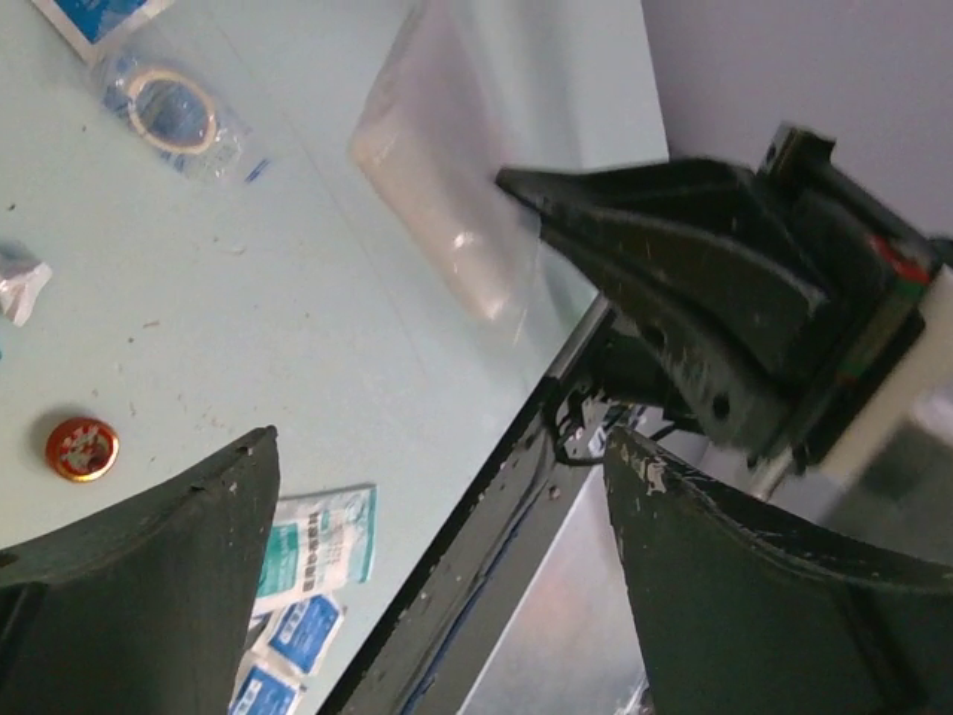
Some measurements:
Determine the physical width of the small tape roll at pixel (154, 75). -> My estimate is 35 mm.
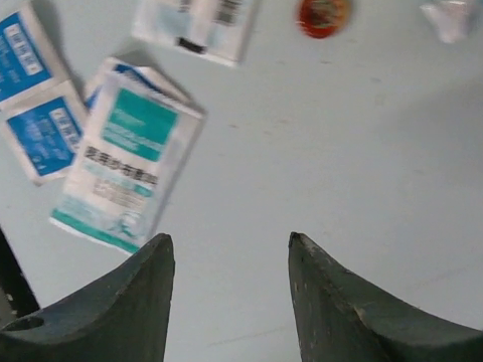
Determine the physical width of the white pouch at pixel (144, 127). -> My estimate is 58 mm.
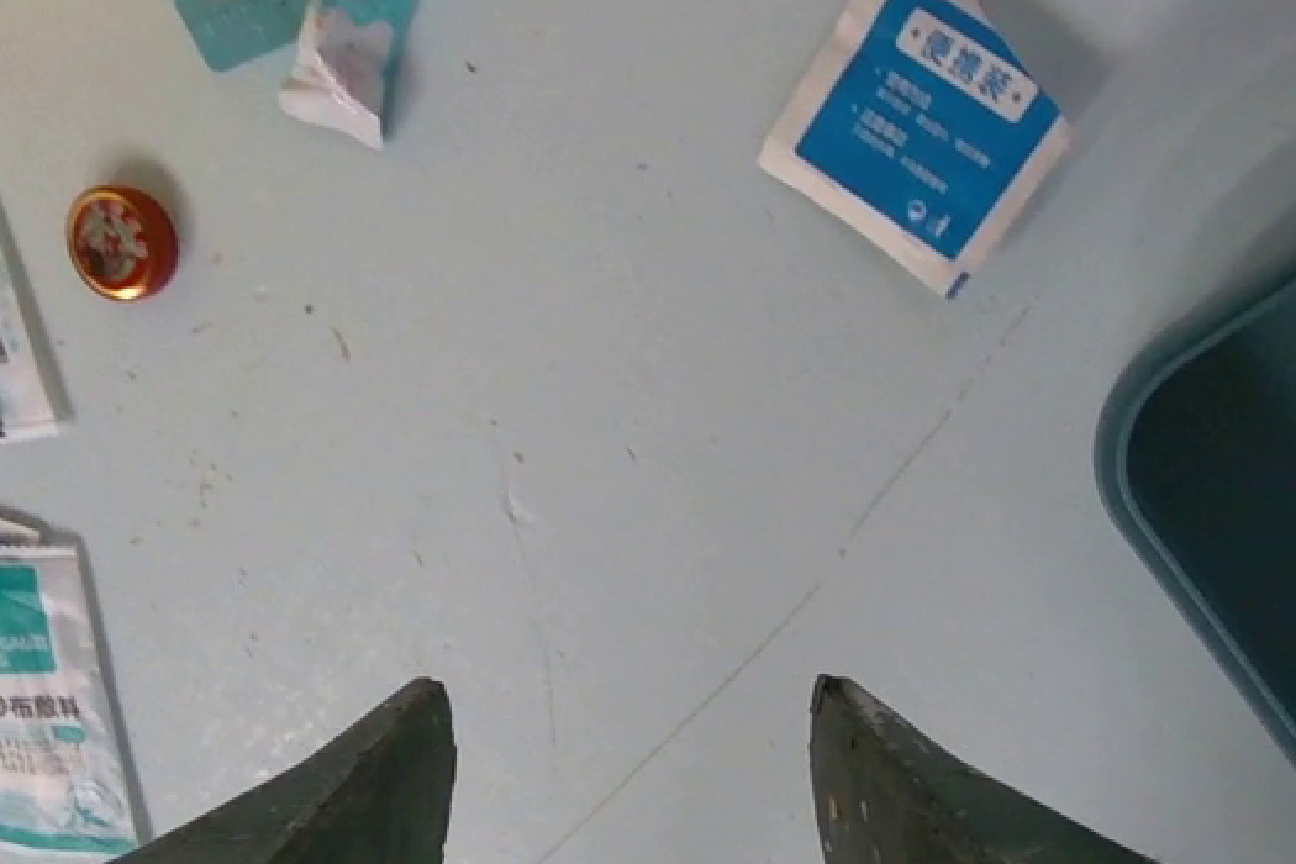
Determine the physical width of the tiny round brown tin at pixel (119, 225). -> My estimate is 26 mm.
